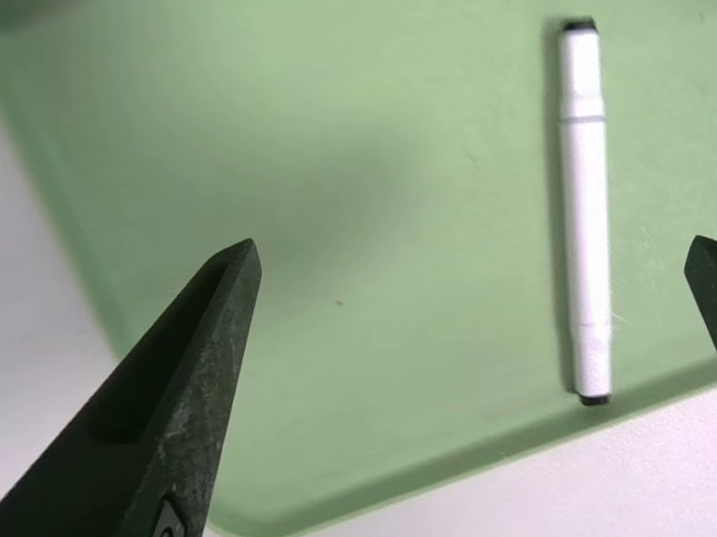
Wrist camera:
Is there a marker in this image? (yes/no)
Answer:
Yes
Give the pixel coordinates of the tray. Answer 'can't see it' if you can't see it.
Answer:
column 212, row 177
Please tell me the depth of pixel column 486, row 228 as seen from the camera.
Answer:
235 mm
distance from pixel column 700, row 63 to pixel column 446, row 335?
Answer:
148 mm
